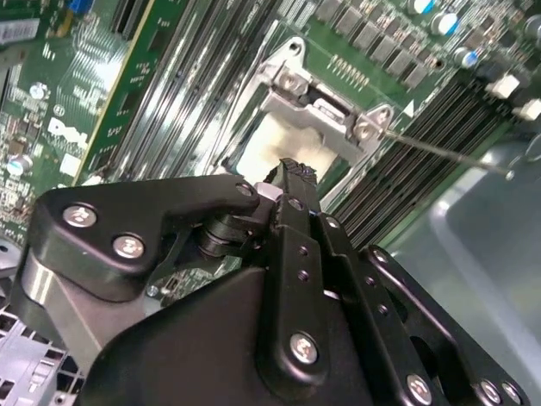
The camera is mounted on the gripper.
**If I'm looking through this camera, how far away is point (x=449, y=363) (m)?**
Estimated at 0.089 m.

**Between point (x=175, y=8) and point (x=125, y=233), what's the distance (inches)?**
It comes to 4.2 in.

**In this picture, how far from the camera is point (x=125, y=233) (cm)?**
Point (x=125, y=233) sits about 7.1 cm away.

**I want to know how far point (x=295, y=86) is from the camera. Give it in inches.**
Depth: 6.3 in.

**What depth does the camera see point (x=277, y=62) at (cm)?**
15.8 cm or so.

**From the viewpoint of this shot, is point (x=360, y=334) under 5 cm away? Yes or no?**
no

